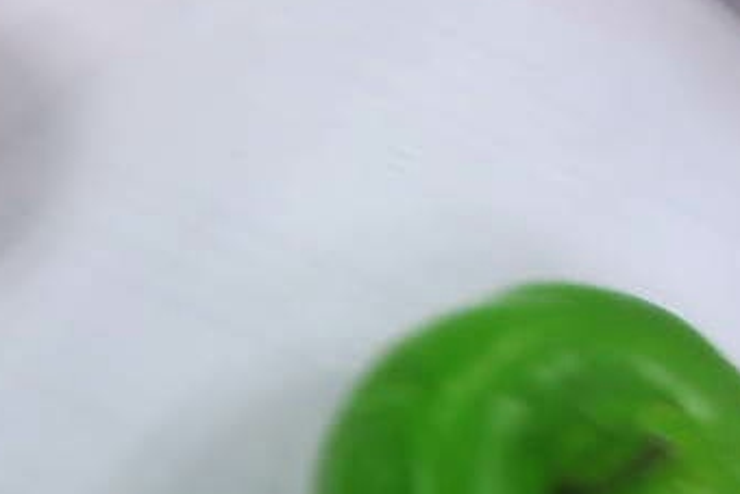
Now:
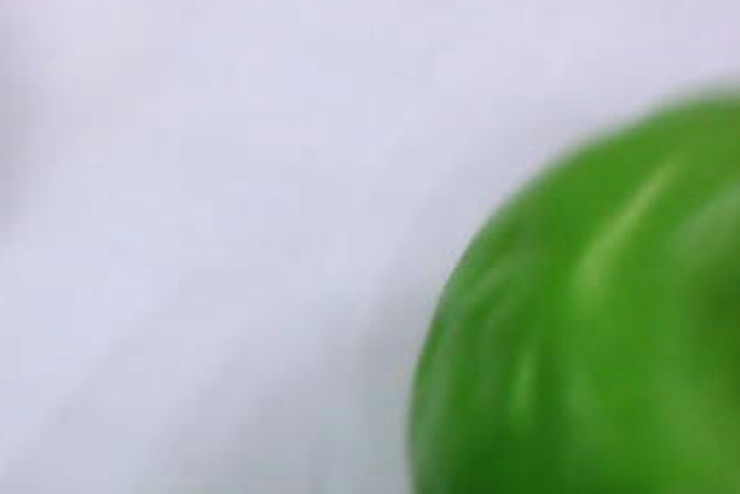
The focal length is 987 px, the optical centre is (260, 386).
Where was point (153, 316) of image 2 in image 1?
[149, 348]
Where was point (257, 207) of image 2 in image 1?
[244, 271]
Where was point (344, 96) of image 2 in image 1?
[326, 189]
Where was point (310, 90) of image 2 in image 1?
[299, 179]
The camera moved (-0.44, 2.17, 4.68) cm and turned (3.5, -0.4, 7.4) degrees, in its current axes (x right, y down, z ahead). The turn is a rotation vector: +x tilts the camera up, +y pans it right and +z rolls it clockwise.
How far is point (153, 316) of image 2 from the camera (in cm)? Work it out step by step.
In image 1: (149, 348)
Lens distortion: small
Without the rotation = (149, 348) rotated by (-3.5, 0.4, -7.4) degrees = (156, 422)
Shift in y = 422 − 316 = 106 px
Pixels from centre = 422 − 386 = 36 px
Depth = (focal length × move down − pixels from centre × move ahead) ÷ shift = (987 × 2.17 − 36 × 4.68) ÷ 106 = (2141.79 − 168.48) ÷ 106 = 1973.31 ÷ 106 = 18.6 cm
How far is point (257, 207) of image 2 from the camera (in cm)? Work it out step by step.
In image 1: (244, 271)
Lens distortion: small
Without the rotation = (244, 271) rotated by (-3.5, 0.4, -7.4) degrees = (240, 334)
Shift in y = 334 − 207 = 127 px
Pixels from centre = 334 − 386 = -52 px
Depth = (focal length × move down − pixels from centre × move ahead) ÷ shift = (987 × 2.17 − (-52) × 4.68) ÷ 127 = (2141.79 − (-243.36)) ÷ 127 = 2385.15 ÷ 127 = 18.8 cm
